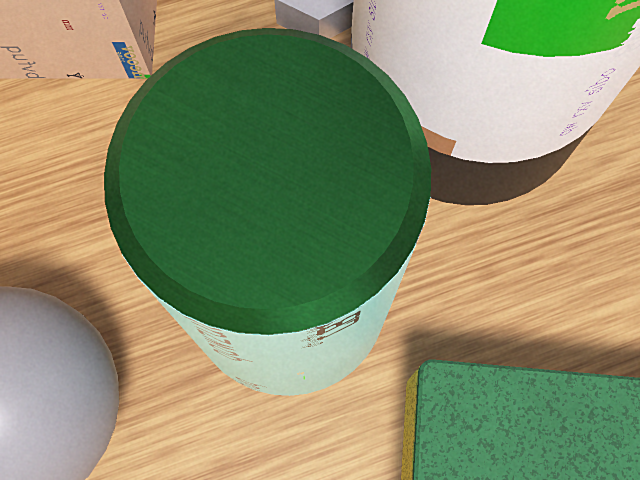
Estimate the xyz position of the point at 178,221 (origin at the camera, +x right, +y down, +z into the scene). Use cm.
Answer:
(-2.7, -0.4, 15.4)

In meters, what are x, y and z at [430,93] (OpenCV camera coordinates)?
(0.030, -0.040, 0.218)

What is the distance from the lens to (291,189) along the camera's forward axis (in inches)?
6.15

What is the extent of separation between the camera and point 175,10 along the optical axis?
1.007ft

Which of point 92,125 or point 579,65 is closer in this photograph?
point 579,65

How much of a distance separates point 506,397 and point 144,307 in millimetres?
124

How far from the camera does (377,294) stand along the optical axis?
0.155 meters

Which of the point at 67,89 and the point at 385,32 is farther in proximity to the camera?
the point at 67,89

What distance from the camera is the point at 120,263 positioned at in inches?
10.95

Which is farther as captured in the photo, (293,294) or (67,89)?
(67,89)

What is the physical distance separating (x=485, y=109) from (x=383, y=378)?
100 millimetres

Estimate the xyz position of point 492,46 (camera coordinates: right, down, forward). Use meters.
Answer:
(0.040, -0.045, 0.185)

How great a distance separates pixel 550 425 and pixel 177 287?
0.408 ft

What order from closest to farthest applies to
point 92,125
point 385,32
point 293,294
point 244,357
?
point 293,294 → point 244,357 → point 385,32 → point 92,125

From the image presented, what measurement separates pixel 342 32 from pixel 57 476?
186mm

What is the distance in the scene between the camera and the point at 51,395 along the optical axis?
20.8cm

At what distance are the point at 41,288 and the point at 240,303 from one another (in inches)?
5.90

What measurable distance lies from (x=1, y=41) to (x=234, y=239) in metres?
0.165

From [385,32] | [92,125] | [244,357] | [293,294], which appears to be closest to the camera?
[293,294]

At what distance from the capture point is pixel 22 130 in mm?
293

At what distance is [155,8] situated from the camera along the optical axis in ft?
0.999

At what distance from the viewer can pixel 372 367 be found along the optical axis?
26.8 cm

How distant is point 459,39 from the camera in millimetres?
188
